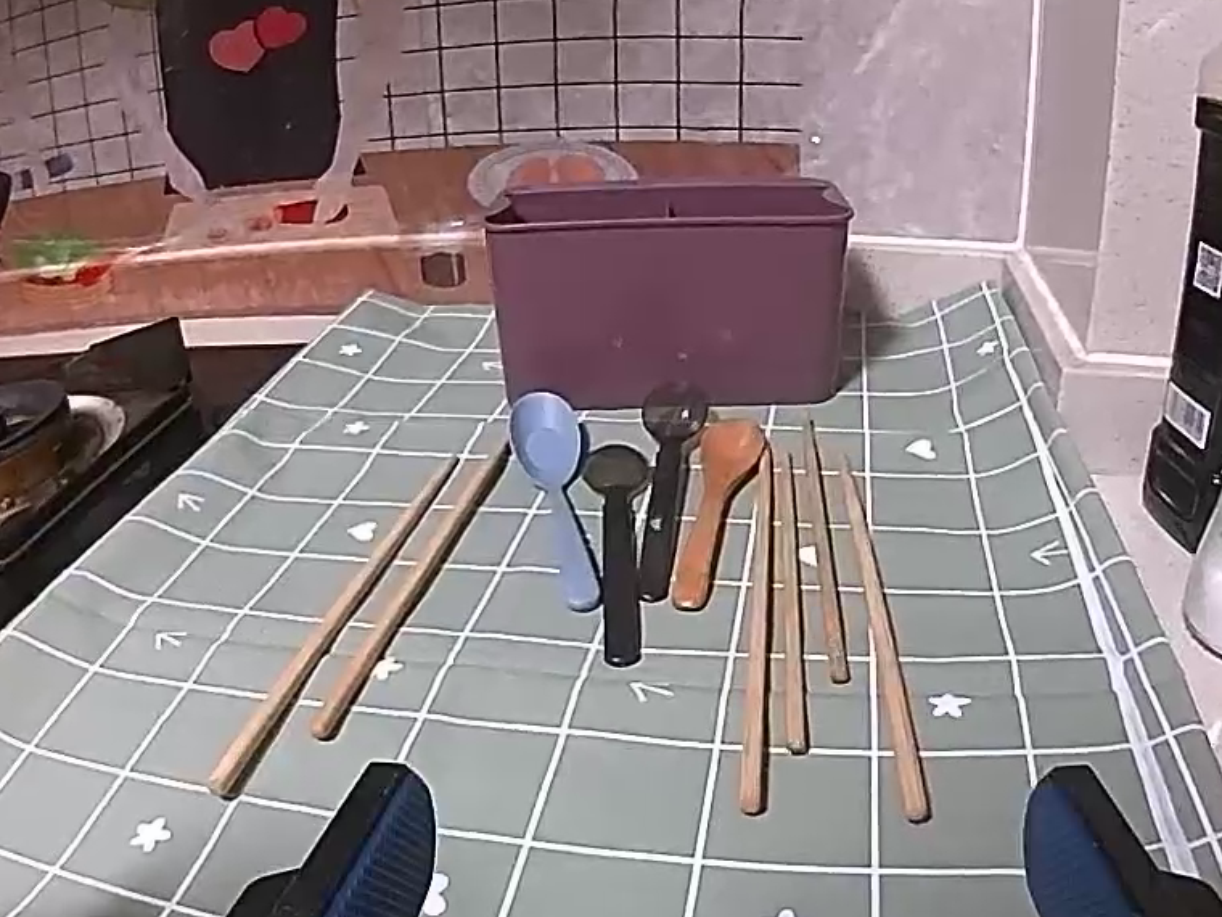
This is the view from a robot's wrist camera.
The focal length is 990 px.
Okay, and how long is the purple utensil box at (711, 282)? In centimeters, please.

about 17.9 cm

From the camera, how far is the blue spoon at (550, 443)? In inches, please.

about 18.1 in

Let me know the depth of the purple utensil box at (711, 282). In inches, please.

about 19.3 in

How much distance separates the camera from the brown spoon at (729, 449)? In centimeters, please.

about 46.3 cm

